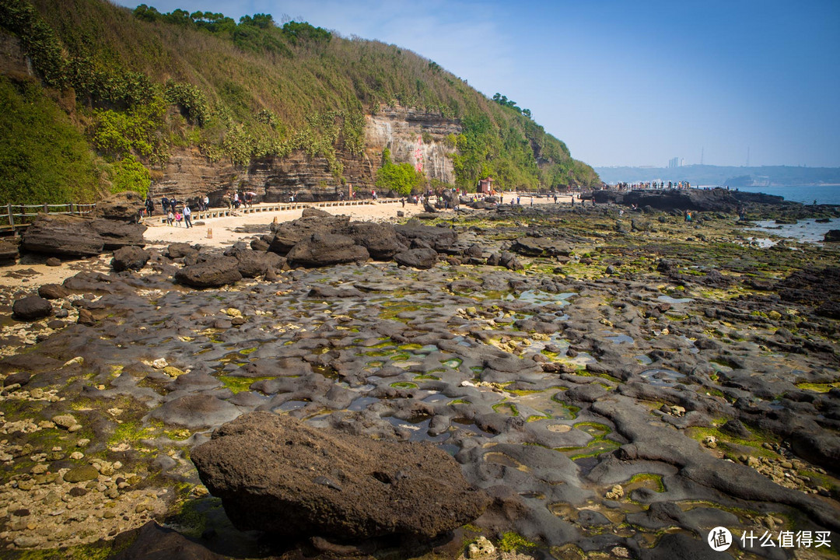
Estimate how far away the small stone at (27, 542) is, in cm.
458.2
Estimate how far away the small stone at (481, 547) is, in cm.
468.0
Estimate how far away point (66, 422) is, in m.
6.75
